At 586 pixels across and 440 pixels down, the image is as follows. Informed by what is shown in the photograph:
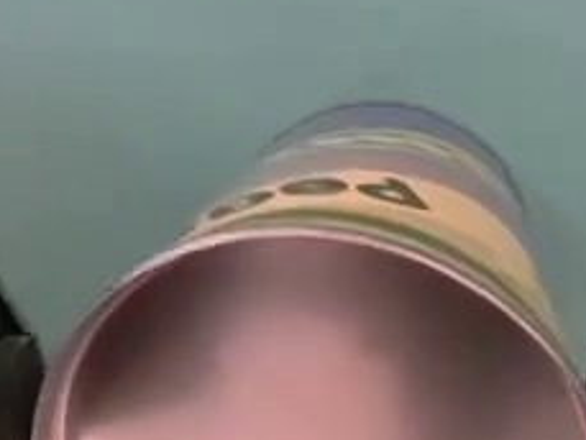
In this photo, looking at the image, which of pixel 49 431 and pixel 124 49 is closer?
pixel 49 431

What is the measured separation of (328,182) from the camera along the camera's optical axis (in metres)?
0.108

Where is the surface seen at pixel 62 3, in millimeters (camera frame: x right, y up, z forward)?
(-51, 48, 181)

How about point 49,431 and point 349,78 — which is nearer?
point 49,431

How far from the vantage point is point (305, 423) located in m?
0.090

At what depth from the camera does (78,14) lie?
181 millimetres

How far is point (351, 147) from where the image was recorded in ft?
0.439

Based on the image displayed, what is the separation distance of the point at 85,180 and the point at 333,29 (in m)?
0.067

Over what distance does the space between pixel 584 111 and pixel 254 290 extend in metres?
0.108

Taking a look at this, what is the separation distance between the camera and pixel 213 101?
18.3cm

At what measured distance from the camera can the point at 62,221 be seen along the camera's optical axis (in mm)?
197

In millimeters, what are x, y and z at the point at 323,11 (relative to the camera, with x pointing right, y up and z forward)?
(6, 43, 174)

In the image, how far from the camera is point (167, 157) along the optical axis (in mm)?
188

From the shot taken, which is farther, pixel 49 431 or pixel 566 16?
pixel 566 16

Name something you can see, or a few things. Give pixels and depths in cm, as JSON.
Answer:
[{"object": "can", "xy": [328, 438], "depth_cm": 9.0}]

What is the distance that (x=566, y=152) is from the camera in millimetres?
175

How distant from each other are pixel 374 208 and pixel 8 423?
0.049 meters
